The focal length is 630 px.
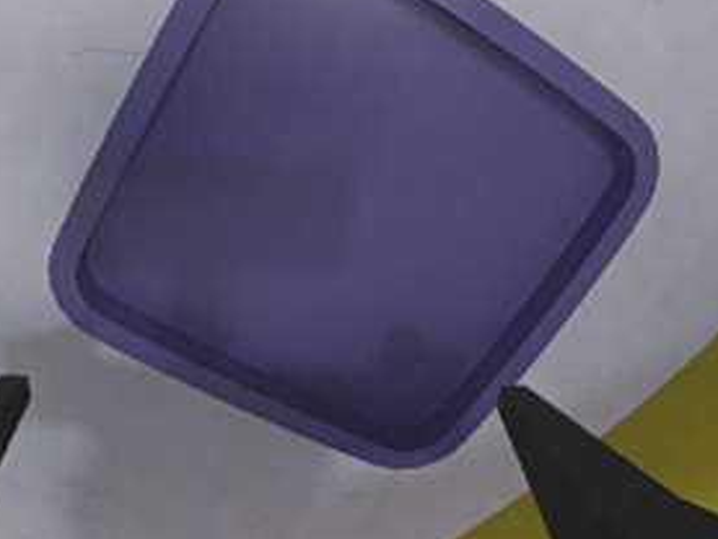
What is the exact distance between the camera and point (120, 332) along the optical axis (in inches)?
5.65

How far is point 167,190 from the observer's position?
141mm

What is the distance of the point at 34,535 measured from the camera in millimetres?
193

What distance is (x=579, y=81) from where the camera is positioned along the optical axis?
0.131 m

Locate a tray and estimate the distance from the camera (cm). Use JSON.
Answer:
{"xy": [348, 190], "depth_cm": 14.6}

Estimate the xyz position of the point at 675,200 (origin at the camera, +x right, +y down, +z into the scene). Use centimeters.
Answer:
(9.0, -1.6, 16.4)

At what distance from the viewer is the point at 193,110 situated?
13.3 centimetres

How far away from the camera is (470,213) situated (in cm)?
15.3

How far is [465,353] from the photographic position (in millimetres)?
171

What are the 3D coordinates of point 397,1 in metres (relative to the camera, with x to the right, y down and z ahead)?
(0.010, -0.058, 0.129)

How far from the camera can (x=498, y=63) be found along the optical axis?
138mm

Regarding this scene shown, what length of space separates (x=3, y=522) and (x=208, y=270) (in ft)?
0.437
